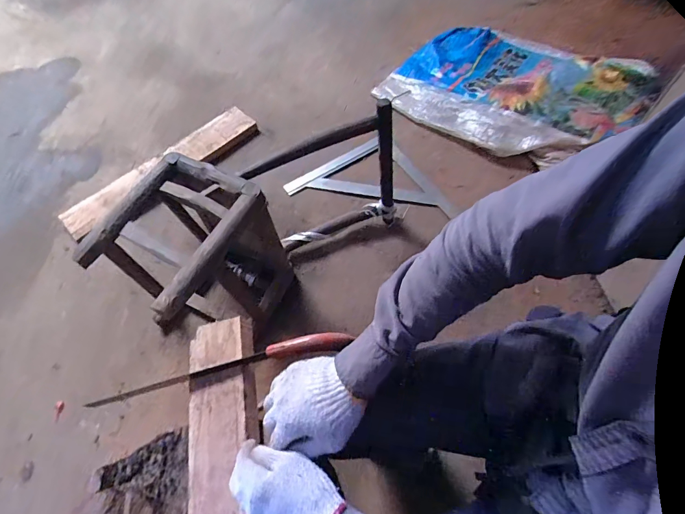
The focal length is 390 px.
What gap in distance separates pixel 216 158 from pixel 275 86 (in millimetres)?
378

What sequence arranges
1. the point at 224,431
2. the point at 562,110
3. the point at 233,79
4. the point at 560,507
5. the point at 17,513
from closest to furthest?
1. the point at 560,507
2. the point at 224,431
3. the point at 17,513
4. the point at 562,110
5. the point at 233,79

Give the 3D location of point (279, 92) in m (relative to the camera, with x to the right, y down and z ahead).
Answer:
(-0.238, -0.626, 1.477)

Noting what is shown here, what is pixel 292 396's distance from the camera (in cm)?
46.2

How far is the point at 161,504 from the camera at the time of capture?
550 mm

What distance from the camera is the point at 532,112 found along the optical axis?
1257mm

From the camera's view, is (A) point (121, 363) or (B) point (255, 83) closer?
(A) point (121, 363)

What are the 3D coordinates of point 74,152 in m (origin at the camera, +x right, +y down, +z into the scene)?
(-0.938, -0.367, 1.361)

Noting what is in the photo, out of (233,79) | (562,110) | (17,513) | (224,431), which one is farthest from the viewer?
(233,79)

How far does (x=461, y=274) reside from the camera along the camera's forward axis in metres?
0.402

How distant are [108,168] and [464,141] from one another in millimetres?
1229

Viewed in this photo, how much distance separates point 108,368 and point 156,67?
1.154 metres

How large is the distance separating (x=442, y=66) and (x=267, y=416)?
1.377 metres

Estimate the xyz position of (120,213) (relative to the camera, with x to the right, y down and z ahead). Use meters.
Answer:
(-0.440, -0.086, 0.771)

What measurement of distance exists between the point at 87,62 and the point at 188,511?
5.783ft

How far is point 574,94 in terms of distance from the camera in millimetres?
1277

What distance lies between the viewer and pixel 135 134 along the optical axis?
1.382m

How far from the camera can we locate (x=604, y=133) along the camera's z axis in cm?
119.1

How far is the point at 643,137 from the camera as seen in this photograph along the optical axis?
28.1 centimetres

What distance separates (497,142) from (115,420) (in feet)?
4.322

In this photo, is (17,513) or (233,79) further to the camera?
(233,79)

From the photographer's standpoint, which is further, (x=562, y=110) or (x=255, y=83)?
(x=255, y=83)

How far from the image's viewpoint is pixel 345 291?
1.026 metres
